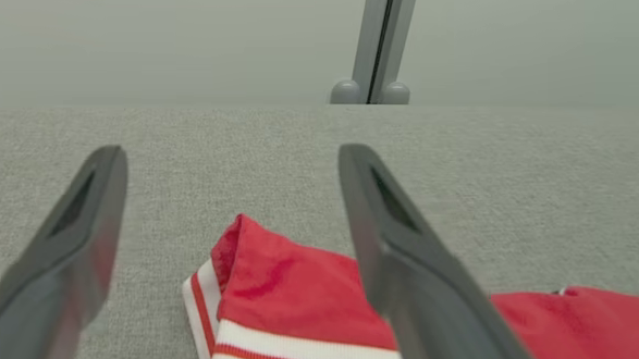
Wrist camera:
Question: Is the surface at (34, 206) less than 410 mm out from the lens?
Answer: yes

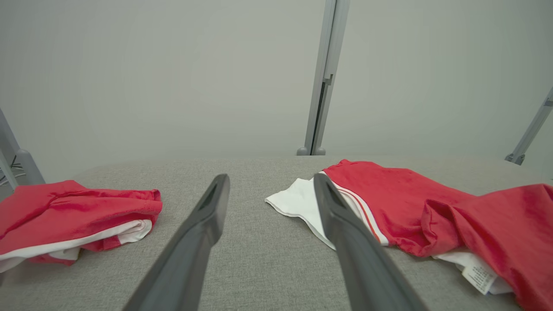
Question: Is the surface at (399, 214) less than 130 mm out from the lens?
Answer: no

